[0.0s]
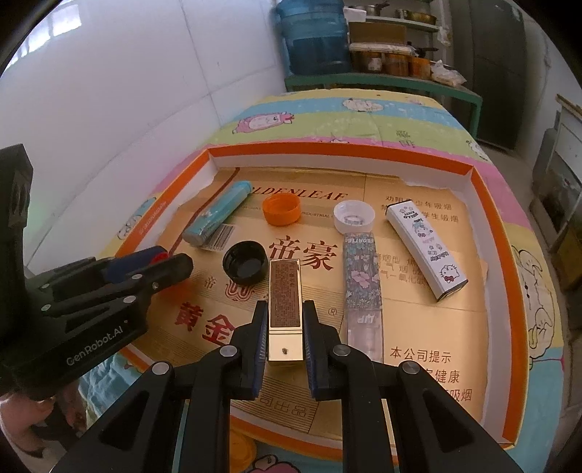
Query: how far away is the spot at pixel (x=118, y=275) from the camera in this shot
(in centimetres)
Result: 13.2
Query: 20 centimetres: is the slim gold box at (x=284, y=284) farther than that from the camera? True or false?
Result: false
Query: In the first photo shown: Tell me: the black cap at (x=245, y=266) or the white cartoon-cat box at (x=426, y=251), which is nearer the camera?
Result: white cartoon-cat box
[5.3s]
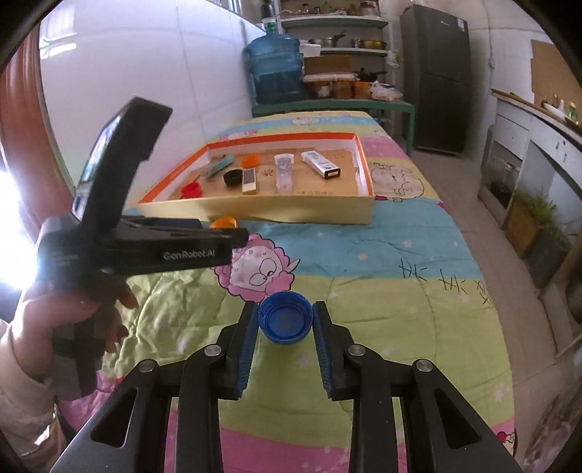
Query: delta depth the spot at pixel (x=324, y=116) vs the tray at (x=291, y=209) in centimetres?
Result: 41.4
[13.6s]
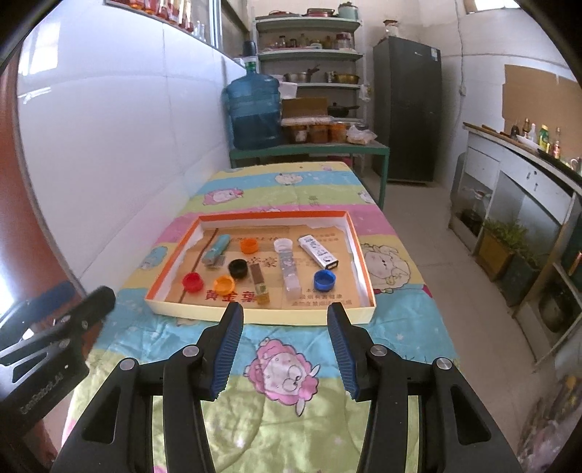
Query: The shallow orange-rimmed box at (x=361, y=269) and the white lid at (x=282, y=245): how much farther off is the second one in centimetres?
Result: 6.8
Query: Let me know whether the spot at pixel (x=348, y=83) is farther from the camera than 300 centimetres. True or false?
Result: false
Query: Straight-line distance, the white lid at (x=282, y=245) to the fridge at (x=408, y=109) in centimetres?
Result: 200.8
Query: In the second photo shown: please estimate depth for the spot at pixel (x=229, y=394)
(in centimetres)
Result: 6.0
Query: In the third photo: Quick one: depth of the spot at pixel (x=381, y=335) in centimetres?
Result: 23.8
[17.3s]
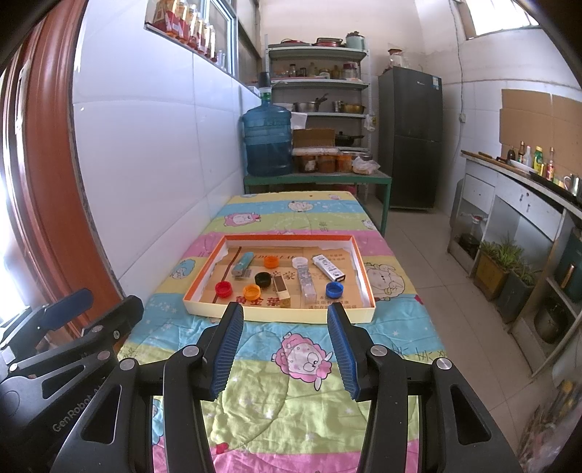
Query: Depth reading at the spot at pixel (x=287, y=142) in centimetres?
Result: 112.6
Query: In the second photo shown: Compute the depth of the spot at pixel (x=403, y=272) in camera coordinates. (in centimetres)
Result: 16.8
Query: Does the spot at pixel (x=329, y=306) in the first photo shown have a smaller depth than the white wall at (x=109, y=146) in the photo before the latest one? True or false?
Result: true
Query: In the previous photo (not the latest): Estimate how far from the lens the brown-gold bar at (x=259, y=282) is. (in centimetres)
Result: 29.4
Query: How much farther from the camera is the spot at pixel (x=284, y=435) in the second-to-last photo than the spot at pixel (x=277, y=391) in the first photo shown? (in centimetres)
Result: 5.1
